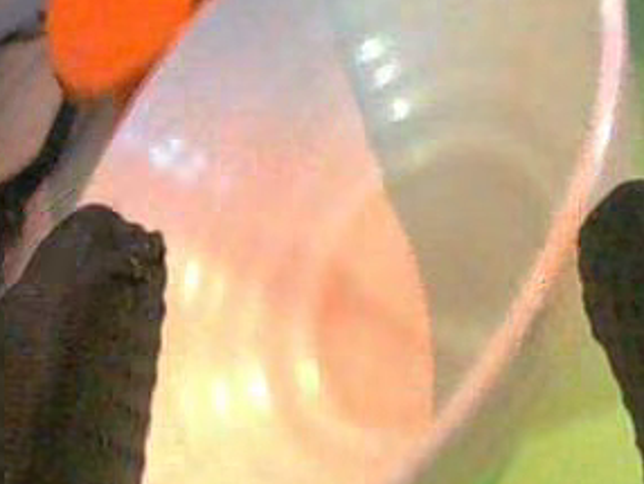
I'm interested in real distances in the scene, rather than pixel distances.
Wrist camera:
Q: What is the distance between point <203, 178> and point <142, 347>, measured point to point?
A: Straight-line distance, point <203, 178> to point <142, 347>: 0.132 m.
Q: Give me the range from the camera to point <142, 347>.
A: From the viewpoint of this photo, point <142, 347> is 0.094 m away.
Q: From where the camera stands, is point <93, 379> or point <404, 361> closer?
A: Looking at point <93, 379> and point <404, 361>, the camera sits closer to point <93, 379>.
